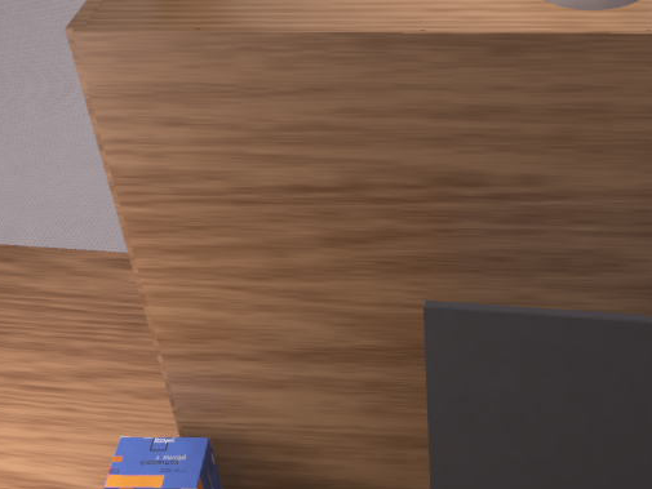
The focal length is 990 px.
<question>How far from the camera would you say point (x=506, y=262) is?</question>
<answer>814 mm or so.</answer>
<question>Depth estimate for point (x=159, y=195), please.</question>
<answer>824 mm from the camera.</answer>
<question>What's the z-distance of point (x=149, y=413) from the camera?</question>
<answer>1259 mm from the camera.</answer>
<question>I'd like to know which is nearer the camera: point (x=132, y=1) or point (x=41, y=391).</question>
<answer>Point (x=132, y=1) is the nearer one.</answer>
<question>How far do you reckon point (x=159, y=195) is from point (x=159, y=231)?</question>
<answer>About 39 mm apart.</answer>
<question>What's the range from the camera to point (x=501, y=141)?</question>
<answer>The depth is 739 mm.</answer>
